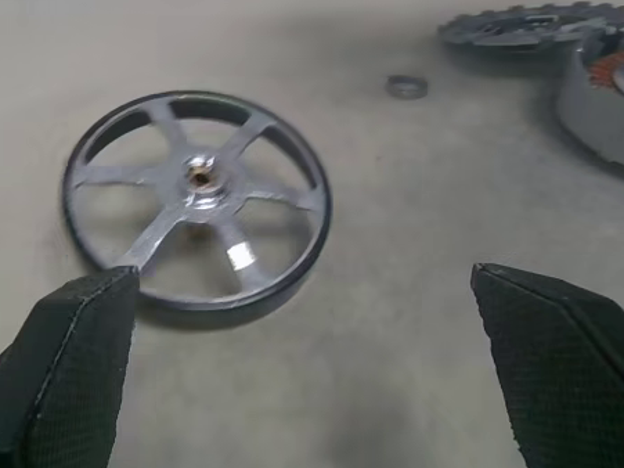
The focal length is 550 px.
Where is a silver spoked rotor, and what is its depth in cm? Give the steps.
Location: (204, 183)
Opposite edges: (100, 122), (301, 283)
Size in the image = √((301 − 100)² + (283 − 122)²) = 258 px
True size ≈ 7.6 cm
Distance = focal length × true size / size in the image = 550 × 7.6 / 258 = 16.2 cm
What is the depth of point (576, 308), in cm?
7.3
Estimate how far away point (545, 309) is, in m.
0.08
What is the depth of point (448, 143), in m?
0.22
